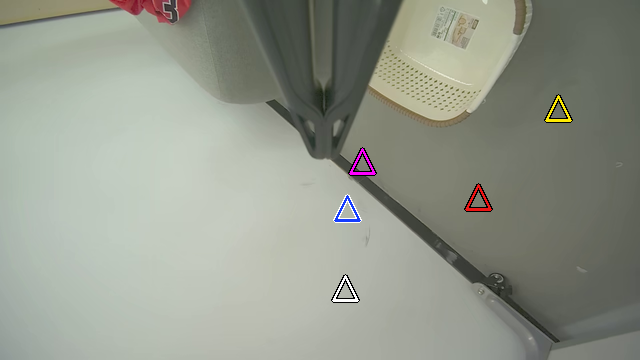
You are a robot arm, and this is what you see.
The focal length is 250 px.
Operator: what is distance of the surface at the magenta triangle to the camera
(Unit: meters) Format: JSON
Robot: {"value_m": 0.90}
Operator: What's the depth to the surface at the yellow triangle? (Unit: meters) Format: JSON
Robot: {"value_m": 0.42}
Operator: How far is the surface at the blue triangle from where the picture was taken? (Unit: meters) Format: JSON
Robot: {"value_m": 0.82}
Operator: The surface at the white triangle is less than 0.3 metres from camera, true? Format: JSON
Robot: {"value": false}
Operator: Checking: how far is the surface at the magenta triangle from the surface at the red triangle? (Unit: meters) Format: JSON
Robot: {"value_m": 0.39}
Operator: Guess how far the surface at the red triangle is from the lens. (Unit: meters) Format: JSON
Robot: {"value_m": 0.62}
